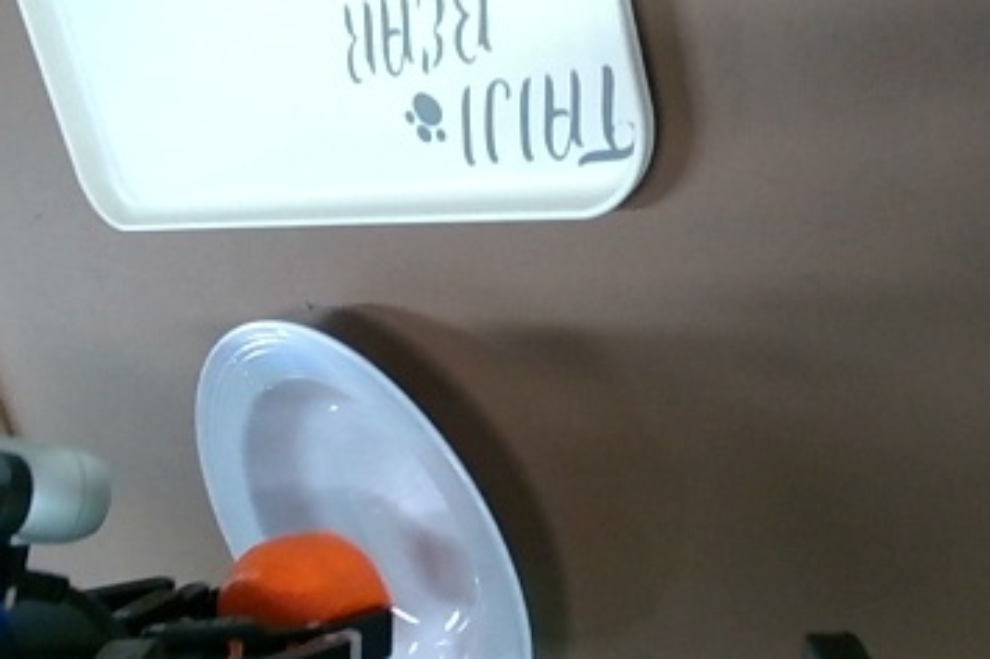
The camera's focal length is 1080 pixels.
Query: With the gripper camera fixed, should the plate at [310, 437] be shifted right or left to centre it horizontally?
Result: right
Query: Would moving the gripper ahead by 30 in carry its fingertips past the plate at [310, 437]?
Result: Yes.
